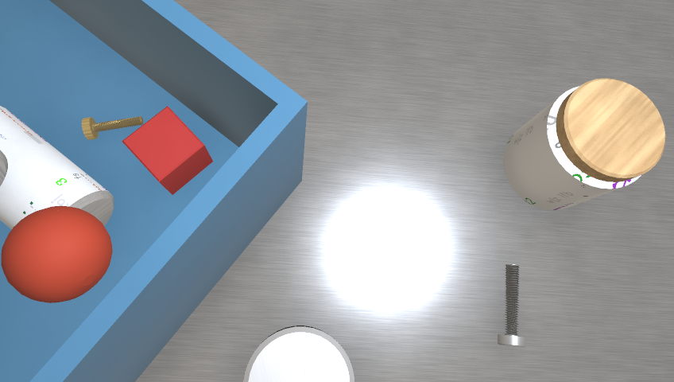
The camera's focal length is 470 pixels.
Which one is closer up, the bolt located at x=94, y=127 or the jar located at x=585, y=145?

jar

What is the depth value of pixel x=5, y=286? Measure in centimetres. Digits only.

39

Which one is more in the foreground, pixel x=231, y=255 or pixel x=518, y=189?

pixel x=231, y=255

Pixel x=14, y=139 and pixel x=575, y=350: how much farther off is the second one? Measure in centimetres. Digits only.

6

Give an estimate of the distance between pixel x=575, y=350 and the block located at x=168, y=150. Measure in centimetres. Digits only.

39

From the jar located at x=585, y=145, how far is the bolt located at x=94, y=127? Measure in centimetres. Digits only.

40

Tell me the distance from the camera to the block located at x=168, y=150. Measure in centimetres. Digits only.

38

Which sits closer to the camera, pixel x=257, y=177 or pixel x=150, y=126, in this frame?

pixel x=257, y=177

